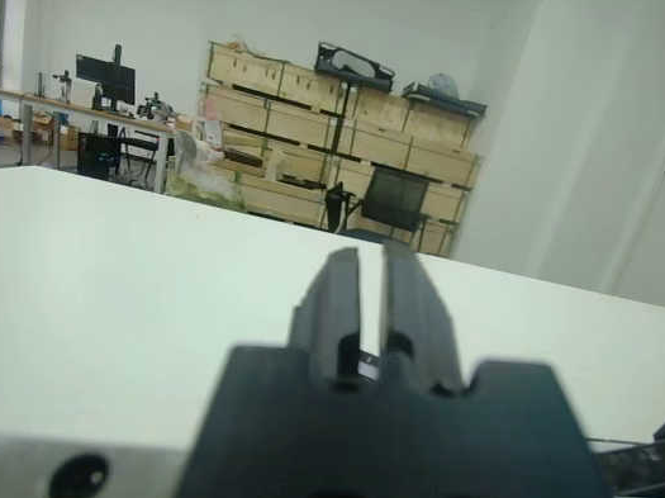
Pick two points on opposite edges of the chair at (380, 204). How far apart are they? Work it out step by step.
Physical size ≈ 76.7 cm
Opposite edges: (327, 195), (420, 212)
Size in pixels = √((420 − 327)² + (212 − 195)²) = 95 px
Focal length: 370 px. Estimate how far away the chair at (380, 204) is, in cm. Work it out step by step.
Depth = focal length × physical size ÷ size in pixels = 370 × 76.7 ÷ 95 = 298.7 cm
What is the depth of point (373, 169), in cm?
314.9
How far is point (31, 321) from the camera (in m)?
0.23
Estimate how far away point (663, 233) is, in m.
2.72
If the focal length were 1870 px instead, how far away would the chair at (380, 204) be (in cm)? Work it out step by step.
Depth = focal length × physical size ÷ size in pixels = 1870 × 76.7 ÷ 95 = 1509.8 cm
